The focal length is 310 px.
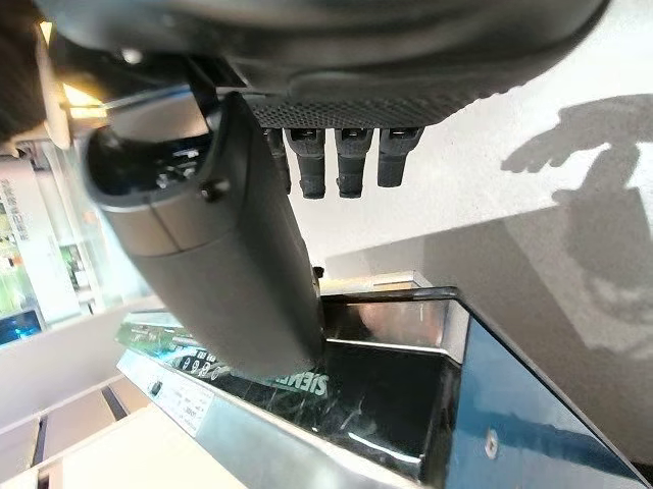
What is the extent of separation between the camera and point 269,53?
4.7cm

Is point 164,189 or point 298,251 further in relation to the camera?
point 298,251

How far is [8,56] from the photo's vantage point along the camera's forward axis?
0.334ft

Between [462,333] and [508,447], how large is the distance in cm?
4.9

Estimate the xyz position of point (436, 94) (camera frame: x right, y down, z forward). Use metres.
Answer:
(0.023, -0.033, 0.063)

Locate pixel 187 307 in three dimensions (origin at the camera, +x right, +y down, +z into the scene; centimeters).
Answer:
(-2.8, 1.1, 6.4)

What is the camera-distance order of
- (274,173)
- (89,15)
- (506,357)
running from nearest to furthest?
(89,15), (274,173), (506,357)

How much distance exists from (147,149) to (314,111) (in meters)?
0.038

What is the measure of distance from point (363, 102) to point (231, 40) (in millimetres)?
31

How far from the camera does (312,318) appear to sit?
0.081m

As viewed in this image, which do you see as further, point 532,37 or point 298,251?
point 298,251

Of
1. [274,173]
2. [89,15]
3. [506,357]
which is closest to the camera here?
[89,15]

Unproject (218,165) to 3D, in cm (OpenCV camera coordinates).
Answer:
(-1.7, -1.4, 4.8)

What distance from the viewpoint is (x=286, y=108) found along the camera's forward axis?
0.070 meters

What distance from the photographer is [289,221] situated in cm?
7.0

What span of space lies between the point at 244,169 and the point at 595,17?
2.39 inches

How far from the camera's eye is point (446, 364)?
0.256ft

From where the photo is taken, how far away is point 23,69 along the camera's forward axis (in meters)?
0.113

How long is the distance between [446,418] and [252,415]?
7.0 centimetres

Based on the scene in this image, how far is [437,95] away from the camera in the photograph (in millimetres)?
63

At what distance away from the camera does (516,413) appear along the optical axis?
4.15 inches

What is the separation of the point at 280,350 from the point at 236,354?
11 mm

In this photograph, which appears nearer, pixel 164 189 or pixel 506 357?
pixel 164 189
